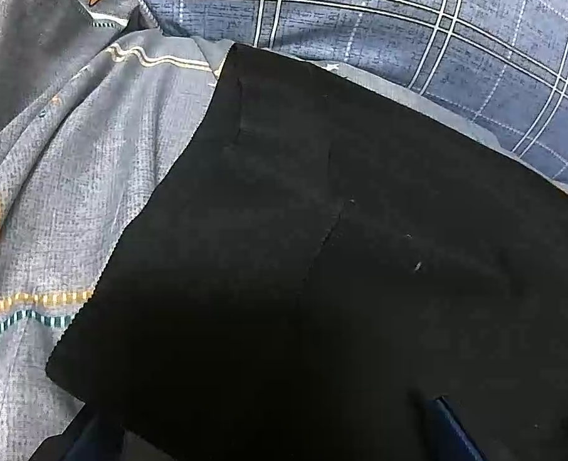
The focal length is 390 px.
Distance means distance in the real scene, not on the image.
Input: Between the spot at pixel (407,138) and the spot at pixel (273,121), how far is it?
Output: 0.081 m
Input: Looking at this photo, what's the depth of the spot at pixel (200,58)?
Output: 0.268 m
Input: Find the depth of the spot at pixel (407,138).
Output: 0.216 m
